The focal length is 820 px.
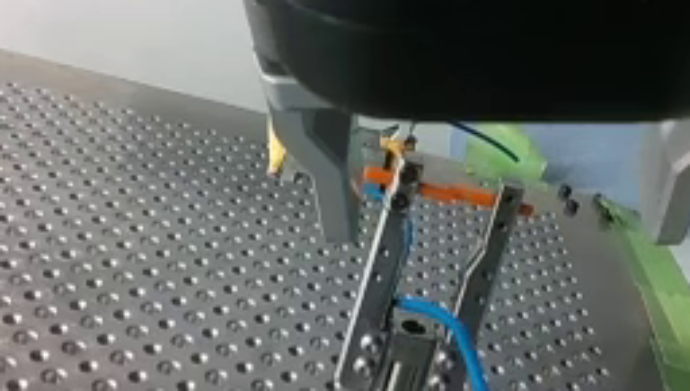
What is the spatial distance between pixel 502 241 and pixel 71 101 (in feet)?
1.581

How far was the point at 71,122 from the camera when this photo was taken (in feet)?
1.888

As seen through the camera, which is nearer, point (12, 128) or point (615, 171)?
point (12, 128)

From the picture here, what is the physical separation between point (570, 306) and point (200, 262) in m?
0.217

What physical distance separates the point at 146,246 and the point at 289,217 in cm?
9.6

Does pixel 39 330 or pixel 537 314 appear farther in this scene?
pixel 537 314

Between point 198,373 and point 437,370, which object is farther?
point 198,373

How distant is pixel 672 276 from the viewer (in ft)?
1.831

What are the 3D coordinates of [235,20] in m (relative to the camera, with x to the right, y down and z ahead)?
(-0.143, -0.232, 1.106)

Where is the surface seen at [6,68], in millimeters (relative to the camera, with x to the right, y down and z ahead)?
(-246, -93, 637)

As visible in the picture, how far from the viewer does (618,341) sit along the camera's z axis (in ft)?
1.512

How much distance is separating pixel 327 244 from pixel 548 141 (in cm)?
36.0

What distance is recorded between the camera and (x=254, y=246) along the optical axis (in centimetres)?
47.2

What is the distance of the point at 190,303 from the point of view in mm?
410

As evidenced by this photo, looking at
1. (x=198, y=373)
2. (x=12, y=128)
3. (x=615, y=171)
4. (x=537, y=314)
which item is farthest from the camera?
(x=615, y=171)

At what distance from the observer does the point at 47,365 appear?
1.153ft

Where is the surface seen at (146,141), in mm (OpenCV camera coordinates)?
(-132, -37, 573)

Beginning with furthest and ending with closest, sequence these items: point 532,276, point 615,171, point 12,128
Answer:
1. point 615,171
2. point 12,128
3. point 532,276

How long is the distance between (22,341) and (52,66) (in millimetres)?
346

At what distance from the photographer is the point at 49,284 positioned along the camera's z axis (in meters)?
0.402

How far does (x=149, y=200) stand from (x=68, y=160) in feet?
0.213

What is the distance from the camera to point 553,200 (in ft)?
2.094

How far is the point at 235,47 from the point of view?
1117mm
